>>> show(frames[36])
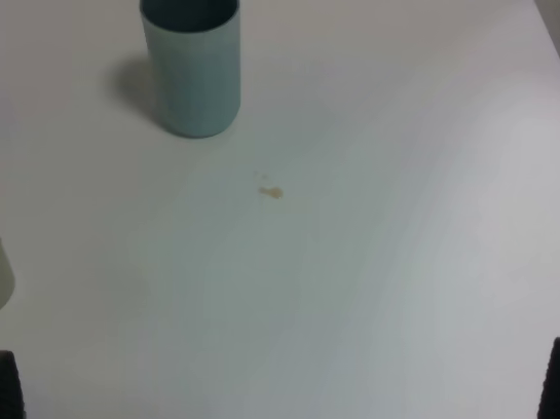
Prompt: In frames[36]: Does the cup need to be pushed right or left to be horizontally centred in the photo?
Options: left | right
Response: right

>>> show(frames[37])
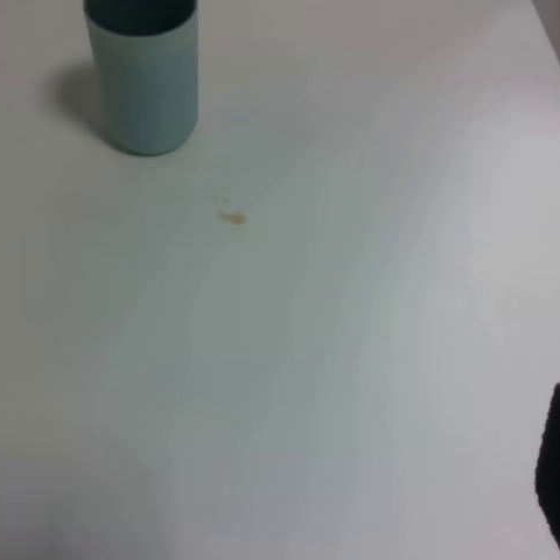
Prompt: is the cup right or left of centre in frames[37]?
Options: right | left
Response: left

